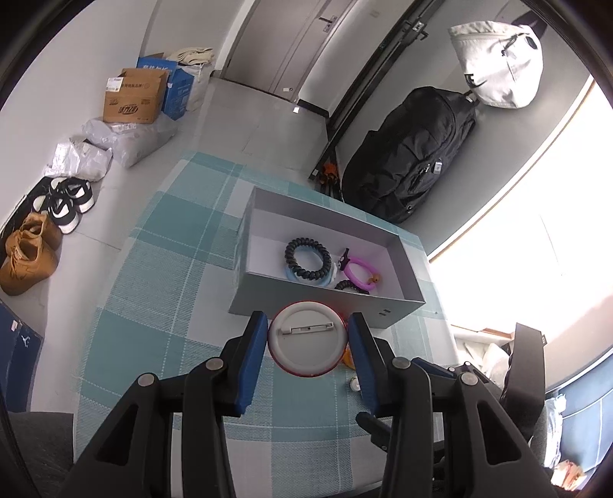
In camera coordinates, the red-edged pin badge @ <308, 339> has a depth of 11.9 cm.
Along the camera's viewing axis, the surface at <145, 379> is 6.2 cm out.
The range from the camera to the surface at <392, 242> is 28.2 cm.
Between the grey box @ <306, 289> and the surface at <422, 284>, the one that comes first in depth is the grey box @ <306, 289>.
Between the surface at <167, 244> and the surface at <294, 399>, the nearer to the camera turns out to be the surface at <294, 399>.
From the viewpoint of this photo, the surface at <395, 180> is 53.0 cm away.
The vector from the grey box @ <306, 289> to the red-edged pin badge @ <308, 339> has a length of 5.3 cm.
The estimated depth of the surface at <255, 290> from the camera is 16.4 cm.
